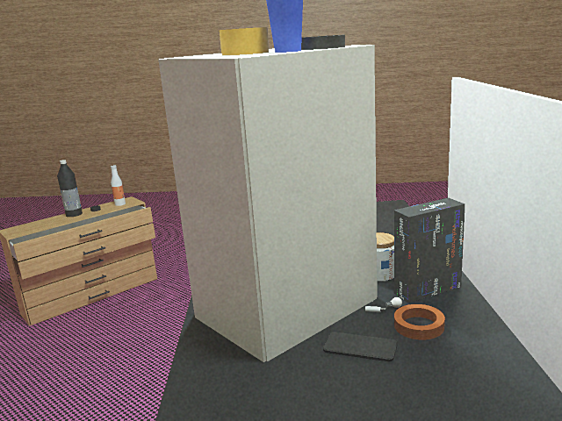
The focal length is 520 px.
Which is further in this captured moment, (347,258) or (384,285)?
(384,285)

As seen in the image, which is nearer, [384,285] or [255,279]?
[255,279]

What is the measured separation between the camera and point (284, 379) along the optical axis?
100.4 cm

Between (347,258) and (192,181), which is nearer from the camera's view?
(192,181)

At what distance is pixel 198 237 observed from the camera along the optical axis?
112.9 centimetres

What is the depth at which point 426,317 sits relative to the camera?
1.17 m

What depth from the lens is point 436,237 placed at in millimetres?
1216

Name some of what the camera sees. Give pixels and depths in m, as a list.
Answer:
- phone [361,346]: 1.071 m

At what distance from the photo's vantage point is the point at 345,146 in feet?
3.56

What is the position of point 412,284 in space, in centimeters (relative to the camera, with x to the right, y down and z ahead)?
(31.3, 17.7, 122.7)

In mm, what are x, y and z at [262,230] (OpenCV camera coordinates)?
(-35, 37, 980)

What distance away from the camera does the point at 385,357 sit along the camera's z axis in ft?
3.38

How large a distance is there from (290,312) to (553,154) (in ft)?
2.36

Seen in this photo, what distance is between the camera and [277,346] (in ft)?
3.52

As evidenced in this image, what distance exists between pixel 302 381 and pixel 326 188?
38.5cm

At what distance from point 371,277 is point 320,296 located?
0.17 meters

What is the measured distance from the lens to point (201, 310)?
121.5cm

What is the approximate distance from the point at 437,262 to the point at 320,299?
31.9 centimetres
